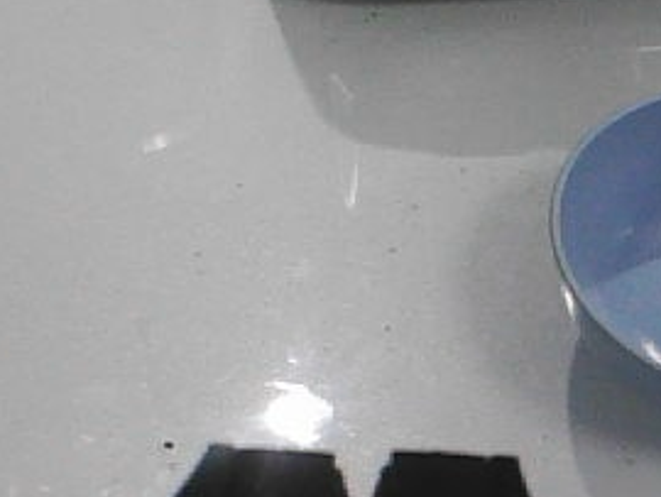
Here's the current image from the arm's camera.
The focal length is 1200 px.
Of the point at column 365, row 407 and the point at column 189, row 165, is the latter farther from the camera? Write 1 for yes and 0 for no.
1
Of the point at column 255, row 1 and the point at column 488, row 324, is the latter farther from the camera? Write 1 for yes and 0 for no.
0
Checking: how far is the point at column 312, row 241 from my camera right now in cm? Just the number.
46.3
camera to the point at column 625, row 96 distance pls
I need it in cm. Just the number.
50.4
